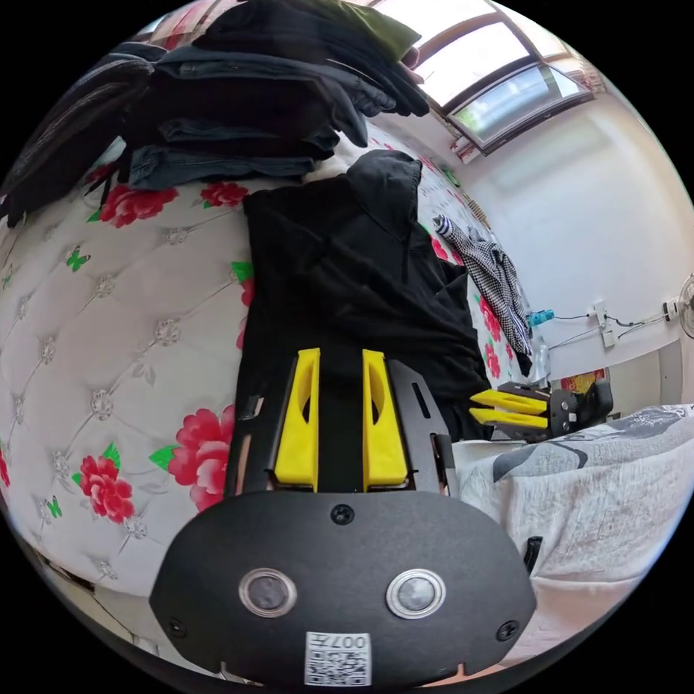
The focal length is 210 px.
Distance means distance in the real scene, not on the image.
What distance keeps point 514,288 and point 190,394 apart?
1.385m

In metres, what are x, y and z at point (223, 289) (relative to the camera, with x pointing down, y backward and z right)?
(-0.081, -0.260, -0.173)

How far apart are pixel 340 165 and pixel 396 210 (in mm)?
165

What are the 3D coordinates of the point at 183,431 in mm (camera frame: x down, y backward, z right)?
(98, -190, -192)

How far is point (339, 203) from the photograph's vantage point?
36.0 cm

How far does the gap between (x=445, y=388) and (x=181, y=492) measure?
0.480 meters

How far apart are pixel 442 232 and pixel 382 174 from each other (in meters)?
0.472

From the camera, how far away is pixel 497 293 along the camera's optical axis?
2.802 ft

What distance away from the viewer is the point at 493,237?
1.520 meters

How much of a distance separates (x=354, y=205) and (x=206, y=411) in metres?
0.438

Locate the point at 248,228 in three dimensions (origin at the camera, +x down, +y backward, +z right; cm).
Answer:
(-20.1, -30.2, -16.6)

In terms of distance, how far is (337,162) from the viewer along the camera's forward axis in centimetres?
36.9

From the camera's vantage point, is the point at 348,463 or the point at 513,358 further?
the point at 513,358

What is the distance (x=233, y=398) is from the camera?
0.232m

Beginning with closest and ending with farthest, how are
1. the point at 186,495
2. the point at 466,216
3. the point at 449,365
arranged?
the point at 186,495 → the point at 449,365 → the point at 466,216

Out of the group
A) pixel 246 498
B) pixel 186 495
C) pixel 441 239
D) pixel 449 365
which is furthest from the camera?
pixel 441 239

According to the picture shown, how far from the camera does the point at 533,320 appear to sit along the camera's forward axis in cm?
124.0

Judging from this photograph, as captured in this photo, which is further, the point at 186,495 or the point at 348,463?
the point at 348,463

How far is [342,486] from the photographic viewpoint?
0.839 feet

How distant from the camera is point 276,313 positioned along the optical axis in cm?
27.9

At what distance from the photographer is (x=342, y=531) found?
0.041m

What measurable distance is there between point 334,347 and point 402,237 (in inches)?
12.72
